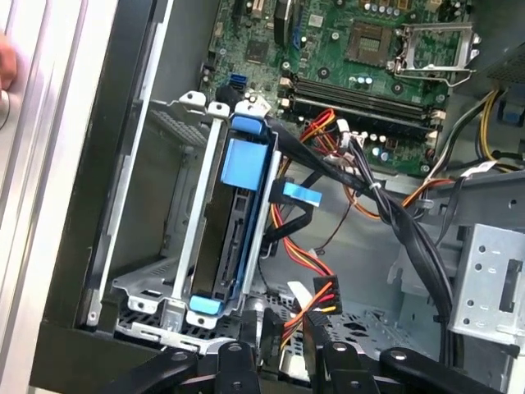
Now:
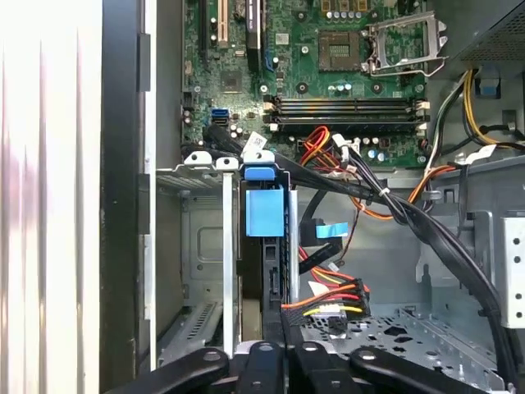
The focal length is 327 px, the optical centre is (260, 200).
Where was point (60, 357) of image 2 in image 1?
[38, 275]
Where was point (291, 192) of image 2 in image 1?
[275, 152]
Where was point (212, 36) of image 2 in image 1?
[248, 3]
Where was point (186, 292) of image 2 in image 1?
[167, 243]
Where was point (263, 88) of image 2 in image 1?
[286, 64]
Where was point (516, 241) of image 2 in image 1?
[481, 249]
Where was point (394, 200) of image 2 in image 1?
[383, 196]
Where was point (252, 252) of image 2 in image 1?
[223, 199]
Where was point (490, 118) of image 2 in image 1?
[506, 145]
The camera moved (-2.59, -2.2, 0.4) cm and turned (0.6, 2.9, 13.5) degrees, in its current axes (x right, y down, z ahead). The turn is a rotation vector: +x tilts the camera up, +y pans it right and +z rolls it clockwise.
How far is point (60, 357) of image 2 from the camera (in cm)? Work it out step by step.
In image 1: (38, 275)
Lens distortion: small
Corrected for the turn = (38, 275) rotated by (-0.6, -2.9, -13.5) degrees = (38, 335)
Shift in x = 38 − 60 = -22 px
Pixels from centre = 38 − 260 = -222 px
Depth = (focal length × move right − pixels from centre × move ahead) / shift = (327 × (-2.59) − (-222) × 0.4) / (-22) = (-846.93 − (-88.8)) / (-22) = -758.13 / (-22) = 34.5 cm
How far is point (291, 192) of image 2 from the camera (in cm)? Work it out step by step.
In image 1: (275, 152)
Lens distortion: small
Corrected for the turn = (275, 152) rotated by (-0.6, -2.9, -13.5) degrees = (247, 155)
Shift in x = 247 − 291 = -44 px
Pixels from centre = 247 − 260 = -13 px
Depth = (focal length × move right − pixels from centre × move ahead) / shift = (327 × (-2.59) − (-13) × 0.4) / (-44) = (-846.93 − (-5.2)) / (-44) = -841.73 / (-44) = 19.1 cm
